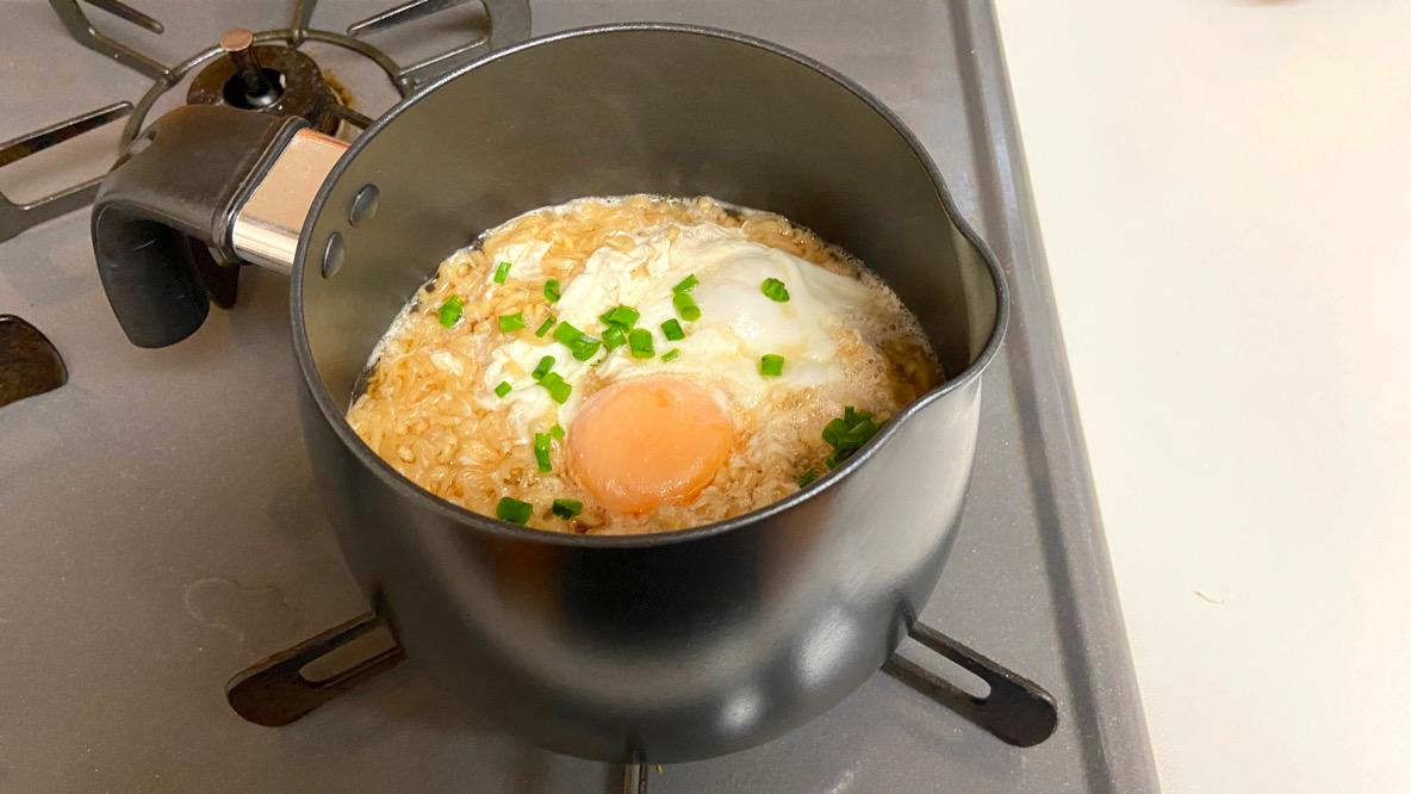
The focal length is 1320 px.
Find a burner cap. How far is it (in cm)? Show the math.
Location: (267, 82)
Endpoints: (206, 67), (339, 101)
Span in pixels = √((339 - 206)² + (101 - 67)²) = 137 px
True span ≈ 4.9 cm
Depth = focal length · true span / span in pixels = 1320 · 4.9 / 137 = 47.2 cm
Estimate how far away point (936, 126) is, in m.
0.501
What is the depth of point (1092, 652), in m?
0.379
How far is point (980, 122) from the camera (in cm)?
50.0
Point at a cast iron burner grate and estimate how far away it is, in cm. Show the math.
Location: (299, 692)
Endpoints: (231, 680), (1050, 696)
Span in pixels = √((1050 - 231)² + (696 - 680)²) = 819 px
True span ≈ 22.4 cm
Depth = focal length · true span / span in pixels = 1320 · 22.4 / 819 = 36.1 cm
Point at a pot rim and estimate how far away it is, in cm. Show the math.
Location: (651, 537)
Endpoints: (296, 357), (1001, 272)
Span in pixels = √((1001 - 296)² + (357 - 272)²) = 710 px
True span ≈ 14.7 cm
Depth = focal length · true span / span in pixels = 1320 · 14.7 / 710 = 27.3 cm
